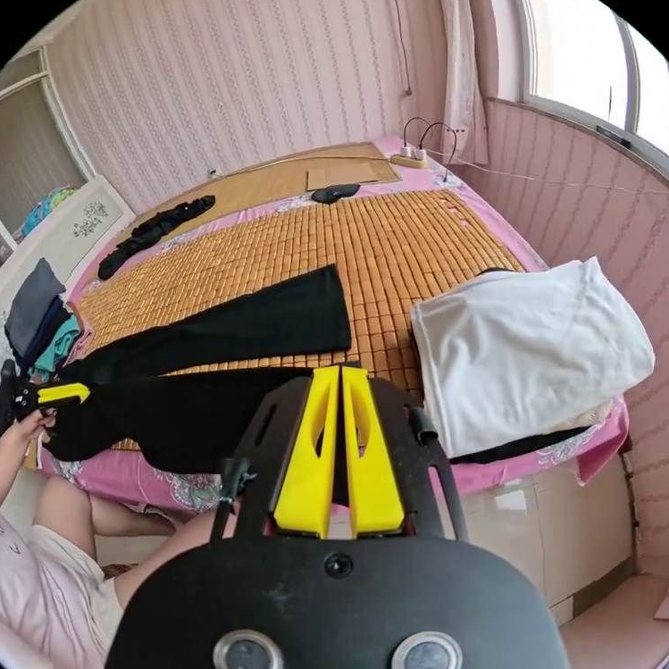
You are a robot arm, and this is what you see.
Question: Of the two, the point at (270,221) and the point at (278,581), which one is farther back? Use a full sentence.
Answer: Of the point at (270,221) and the point at (278,581), the one farther from the camera is the point at (270,221).

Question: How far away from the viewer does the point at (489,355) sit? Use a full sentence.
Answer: The camera sees the point at (489,355) at a depth of 263 mm.

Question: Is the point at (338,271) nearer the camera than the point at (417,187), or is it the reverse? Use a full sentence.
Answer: The nearer to the camera, of the point at (338,271) and the point at (417,187), is the point at (338,271).

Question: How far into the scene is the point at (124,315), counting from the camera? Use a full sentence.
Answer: From where the picture was taken, the point at (124,315) is about 674 mm away.

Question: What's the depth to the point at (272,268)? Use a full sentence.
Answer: The camera is separated from the point at (272,268) by 614 mm.

